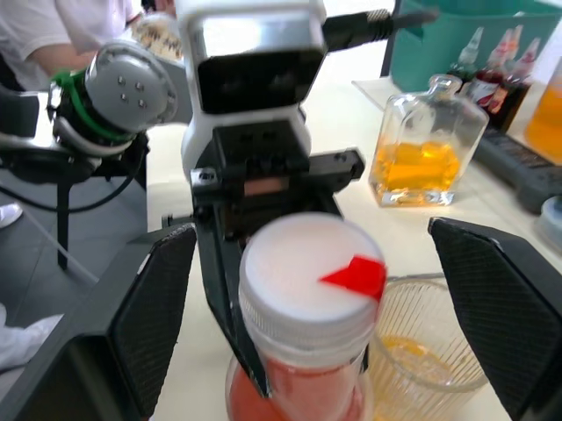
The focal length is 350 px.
| closer to viewer the cap located at (308,281) vs the person located at (52,36) | cap |
| farther from camera (pixel (198,188) vs pixel (271,338)) | pixel (198,188) |
| further back: pixel (299,39) or pixel (326,169) | pixel (326,169) |
| pixel (313,242) distance to camera (centimetres) | 9.3 |
| pixel (326,169) ↔ pixel (34,148) distance (centimetres) | 23.3 |
| point-to-point distance the person located at (52,36)–the cap located at (308,281) (centimetres) | 105.4 |
